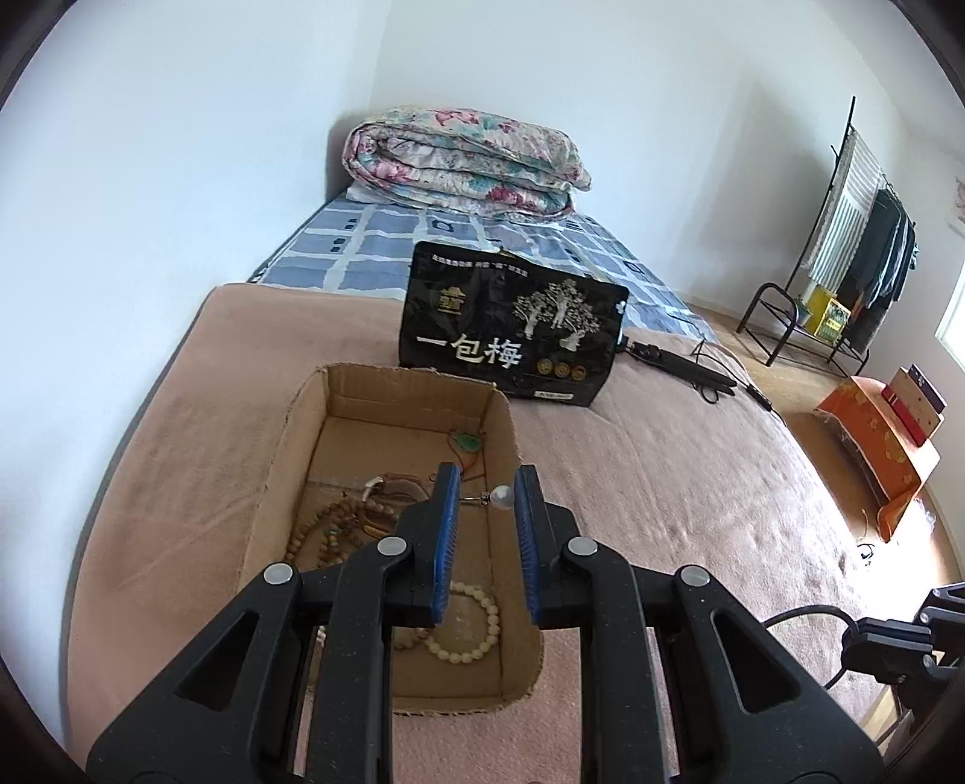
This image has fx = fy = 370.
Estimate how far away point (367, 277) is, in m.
0.60
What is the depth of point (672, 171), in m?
1.41
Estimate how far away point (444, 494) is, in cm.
10.1
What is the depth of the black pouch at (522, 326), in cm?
39.9
